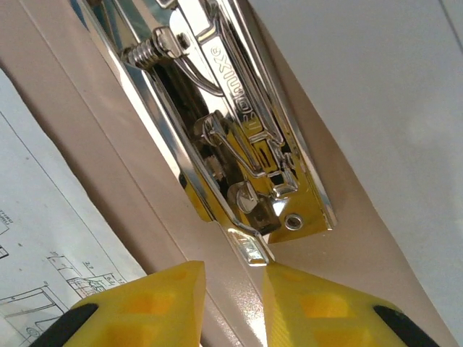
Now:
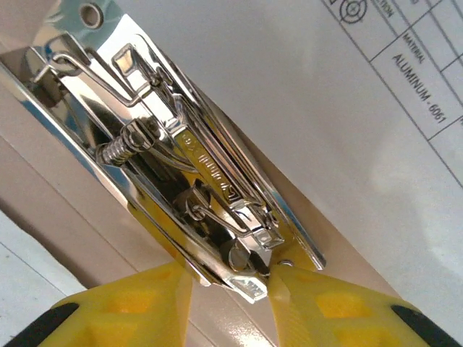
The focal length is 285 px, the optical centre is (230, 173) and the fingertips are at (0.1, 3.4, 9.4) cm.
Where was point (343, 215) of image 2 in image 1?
[368, 165]
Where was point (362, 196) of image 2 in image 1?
[393, 148]
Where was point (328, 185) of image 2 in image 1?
[358, 129]
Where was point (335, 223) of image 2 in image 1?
[357, 173]
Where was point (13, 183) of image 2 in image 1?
[42, 82]
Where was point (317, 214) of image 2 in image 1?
[339, 160]
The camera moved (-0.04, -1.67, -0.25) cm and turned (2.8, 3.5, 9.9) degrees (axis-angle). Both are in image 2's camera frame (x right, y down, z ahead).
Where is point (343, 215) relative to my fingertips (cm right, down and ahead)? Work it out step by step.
In image 1: (368, 165)
Lens distortion: small
Without the rotation = (368, 165) rotated by (-2.8, -3.5, -9.9) degrees = (345, 157)
Disparity in y = 157 - 215 = -58 px
Pixels from centre = 157 - 173 = -16 px
Depth = (focal length · move down - pixels from centre · move ahead) / disparity = (285 · (-1.67) - (-16) · (-0.25)) / (-58) = (-475.95 - 4) / (-58) = -479.95 / (-58) = 8.3 cm
Right of the camera = (x - centre x) · depth / focal length = (343 - 230) · 8.3 / 285 = 3.3 cm
Down from the camera = (y - centre y) · depth / focal length = (215 - 173) · 8.3 / 285 = 1.2 cm
From the fingertips = (right, down, depth) - fingertips = (3.3, 1.2, 8.3) - (0.1, 3.4, 9.4) = (3.2, -2.2, -1.1) cm
Would the fingertips close on that exact spot? no
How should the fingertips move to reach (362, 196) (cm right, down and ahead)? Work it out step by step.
In image 1: (393, 148)
Lens distortion: small
Without the rotation = (393, 148) rotated by (-2.8, -3.5, -9.9) degrees = (365, 137)
Disparity in y = 137 - 196 = -59 px
Pixels from centre = 137 - 173 = -36 px
Depth = (focal length · move down - pixels from centre · move ahead) / disparity = (285 · (-1.67) - (-36) · (-0.25)) / (-59) = (-475.95 - 9) / (-59) = -484.95 / (-59) = 8.2 cm
Right of the camera = (x - centre x) · depth / focal length = (362 - 230) · 8.2 / 285 = 3.8 cm
Down from the camera = (y - centre y) · depth / focal length = (196 - 173) · 8.2 / 285 = 0.7 cm
From the fingertips = (right, down, depth) - fingertips = (3.8, 0.7, 8.2) - (0.1, 3.4, 9.4) = (3.7, -2.7, -1.2) cm
Would the fingertips close on that exact spot? no
